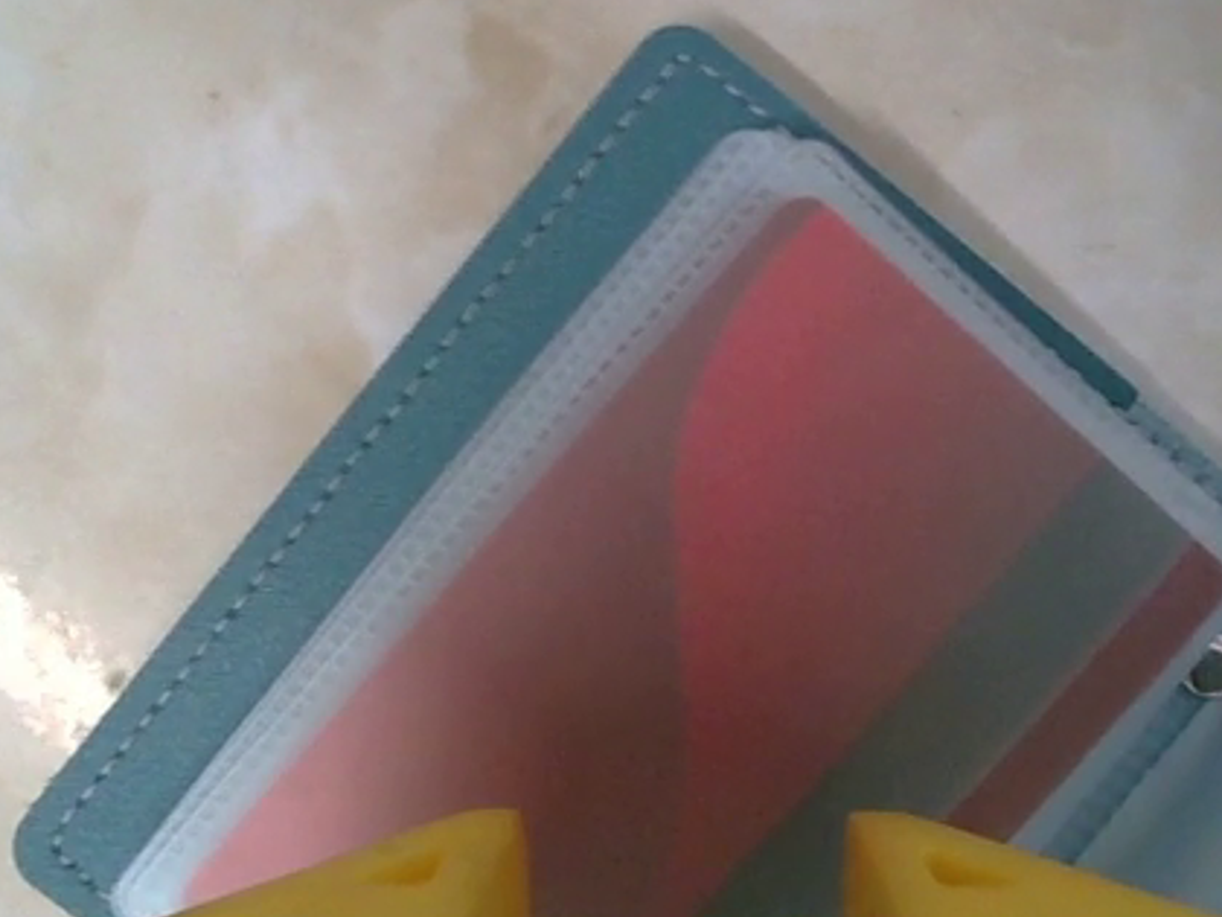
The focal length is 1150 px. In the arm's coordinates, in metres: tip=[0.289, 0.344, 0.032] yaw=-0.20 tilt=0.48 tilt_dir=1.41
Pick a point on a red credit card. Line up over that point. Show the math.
Red credit card: pixel (827, 572)
Spot straight below the gripper: (690, 825)
Offset right in the picture ≈ 0.013 m
Offset up in the picture ≈ 0.023 m
Picture right, in the arm's axes = (cos(yaw), sin(yaw)) = (cos(-0.20), sin(-0.20)) = (0.980, -0.199)
Picture up, in the arm's axes = (-sin(yaw), cos(yaw)) = (0.199, 0.980)
Move = offset right × picture right + offset up × picture up = 0.013 × (0.980, -0.199) + 0.023 × (0.199, 0.980) = (0.017, 0.020) m
Target = tip + move = (0.289, 0.344) + (0.017, 0.020) = (0.306, 0.364) m
Distance to move = √(0.017² + 0.020²) = 0.026 m
Lined up before the move (within 0.02 m)? 0.026 ≥ 0.02, so no
